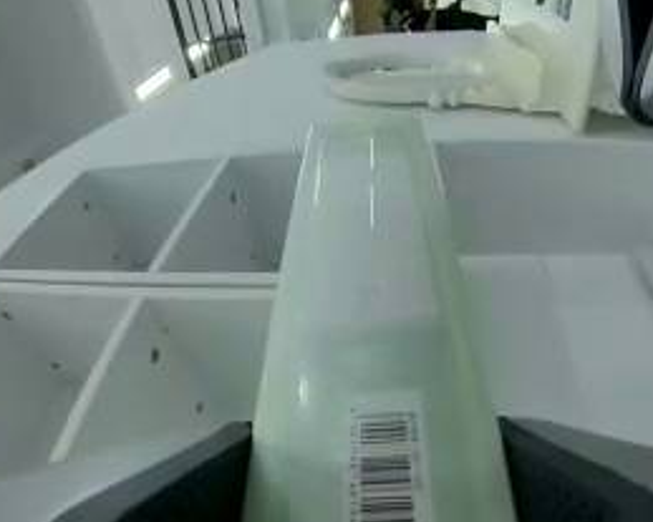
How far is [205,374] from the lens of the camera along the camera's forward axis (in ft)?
1.597

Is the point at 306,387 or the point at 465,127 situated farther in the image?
the point at 465,127

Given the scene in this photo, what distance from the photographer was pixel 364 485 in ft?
0.285

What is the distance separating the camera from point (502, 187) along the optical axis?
57.6cm

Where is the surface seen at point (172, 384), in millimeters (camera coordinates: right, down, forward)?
(-180, 144, 426)

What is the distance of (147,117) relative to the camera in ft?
5.085

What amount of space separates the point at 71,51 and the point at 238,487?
5.170 meters

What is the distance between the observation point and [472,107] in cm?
116.5

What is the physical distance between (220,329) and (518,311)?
1.536 ft

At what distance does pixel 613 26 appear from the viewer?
12.7 centimetres

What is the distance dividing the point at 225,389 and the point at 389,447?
468 millimetres

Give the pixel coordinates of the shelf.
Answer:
[109, 273]

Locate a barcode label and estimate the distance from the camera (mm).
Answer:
[389,477], 87 mm

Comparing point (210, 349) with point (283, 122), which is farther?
point (283, 122)

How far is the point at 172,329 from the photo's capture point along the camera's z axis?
0.418m

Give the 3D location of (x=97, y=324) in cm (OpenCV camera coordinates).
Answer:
(-28.1, 7.9, 43.5)

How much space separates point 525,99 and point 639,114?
1196mm

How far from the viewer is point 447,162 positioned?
1.836 ft

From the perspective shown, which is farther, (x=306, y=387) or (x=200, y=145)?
(x=200, y=145)
